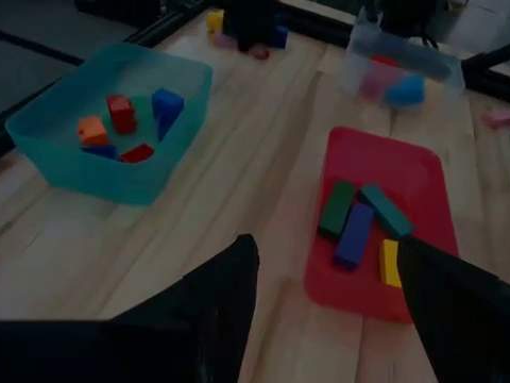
Question: If the wrist camera rolled 180 degrees about its lens axis, on which side of the green bar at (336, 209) would the orange block at (92, 134) appear, right or left?
Answer: right

Question: Were the photo printed and hung upside down on a wall, which of the orange block at (92, 134) or the green bar would be seen nearer the ceiling?
Answer: the green bar

Question: A graduated filter darkens the photo progressively toward its bottom edge. Which of the orange block at (92, 134) or the green bar gets darkened more?
Answer: the green bar

Question: If the robot was trying to centre the green bar, did its aim overshoot to the right?
Answer: no

